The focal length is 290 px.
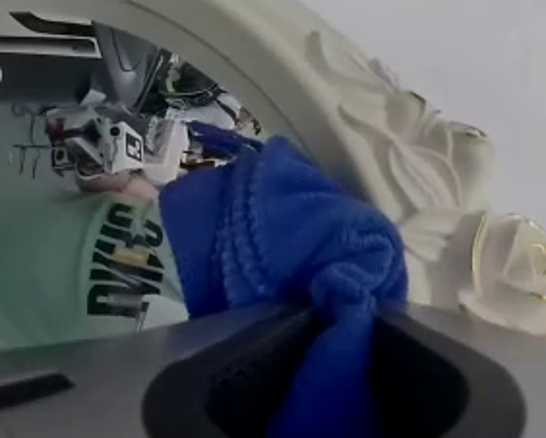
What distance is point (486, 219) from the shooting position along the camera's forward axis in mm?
103

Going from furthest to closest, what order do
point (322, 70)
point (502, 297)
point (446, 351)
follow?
point (322, 70), point (502, 297), point (446, 351)

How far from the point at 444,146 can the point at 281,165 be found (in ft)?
0.240

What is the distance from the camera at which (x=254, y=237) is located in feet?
0.381

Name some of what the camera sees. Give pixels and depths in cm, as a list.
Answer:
- blue cloth (279, 241): 11.4 cm

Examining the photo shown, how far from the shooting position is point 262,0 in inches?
5.74

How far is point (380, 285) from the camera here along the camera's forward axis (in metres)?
0.103

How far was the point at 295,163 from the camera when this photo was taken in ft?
0.395

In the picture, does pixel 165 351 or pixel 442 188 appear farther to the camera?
pixel 442 188

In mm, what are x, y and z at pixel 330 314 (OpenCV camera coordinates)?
(19, 34, 102)

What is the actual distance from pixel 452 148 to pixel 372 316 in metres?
0.080

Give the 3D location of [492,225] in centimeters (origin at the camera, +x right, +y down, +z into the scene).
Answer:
(9.0, 0.7, 10.2)

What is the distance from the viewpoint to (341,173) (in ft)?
0.415

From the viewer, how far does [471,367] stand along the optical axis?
5.8cm

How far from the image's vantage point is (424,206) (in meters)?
0.109

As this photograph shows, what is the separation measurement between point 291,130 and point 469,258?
104 millimetres

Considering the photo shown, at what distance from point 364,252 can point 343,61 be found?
0.098 meters

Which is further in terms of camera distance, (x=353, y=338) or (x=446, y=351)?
(x=353, y=338)
